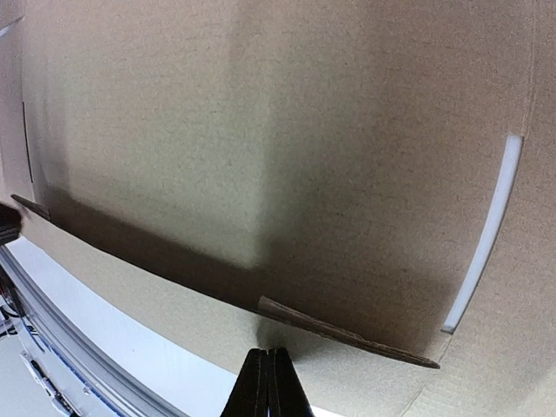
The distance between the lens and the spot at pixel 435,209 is 6.4 centimetres.
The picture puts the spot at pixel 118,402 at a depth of 22.4 centimetres.
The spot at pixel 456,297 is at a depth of 6.8 centimetres.
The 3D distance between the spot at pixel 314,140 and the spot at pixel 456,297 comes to 5.7 centimetres.
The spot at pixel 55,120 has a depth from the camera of 13.2 centimetres.
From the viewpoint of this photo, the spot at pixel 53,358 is 32.7 centimetres away.
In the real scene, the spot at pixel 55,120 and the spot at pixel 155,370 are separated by 16.9 centimetres, point to point.
